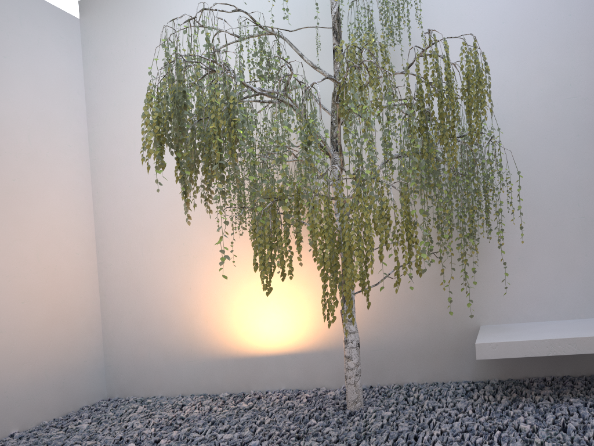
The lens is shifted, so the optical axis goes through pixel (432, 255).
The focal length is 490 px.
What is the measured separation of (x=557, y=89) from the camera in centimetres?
358

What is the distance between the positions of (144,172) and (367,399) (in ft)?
8.78

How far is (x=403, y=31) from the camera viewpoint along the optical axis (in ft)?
12.2

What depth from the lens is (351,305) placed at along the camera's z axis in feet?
7.39

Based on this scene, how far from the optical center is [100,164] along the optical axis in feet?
13.5

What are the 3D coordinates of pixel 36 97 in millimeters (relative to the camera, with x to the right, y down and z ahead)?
(-3037, -1202, 3698)

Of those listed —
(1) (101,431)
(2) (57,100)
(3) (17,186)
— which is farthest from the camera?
(2) (57,100)

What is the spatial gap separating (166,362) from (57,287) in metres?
0.99

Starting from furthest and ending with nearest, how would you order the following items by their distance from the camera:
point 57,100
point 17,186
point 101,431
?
point 57,100 → point 17,186 → point 101,431

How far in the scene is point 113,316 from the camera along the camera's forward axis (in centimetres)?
413

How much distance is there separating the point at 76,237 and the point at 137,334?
0.93 metres

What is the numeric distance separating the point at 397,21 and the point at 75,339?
11.4 ft

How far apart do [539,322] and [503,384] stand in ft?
1.70

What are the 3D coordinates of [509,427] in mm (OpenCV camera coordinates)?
(430, 946, 2691)

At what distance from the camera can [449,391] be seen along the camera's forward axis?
11.3 feet

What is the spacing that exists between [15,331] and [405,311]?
8.98 feet

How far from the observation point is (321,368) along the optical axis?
3.87 meters

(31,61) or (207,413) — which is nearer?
(207,413)

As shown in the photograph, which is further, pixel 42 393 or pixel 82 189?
pixel 82 189

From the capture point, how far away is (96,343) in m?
4.07

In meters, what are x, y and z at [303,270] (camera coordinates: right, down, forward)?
(-1.04, 0.12, 3.88)

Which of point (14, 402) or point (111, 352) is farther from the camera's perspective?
point (111, 352)

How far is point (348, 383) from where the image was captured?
3.22 metres
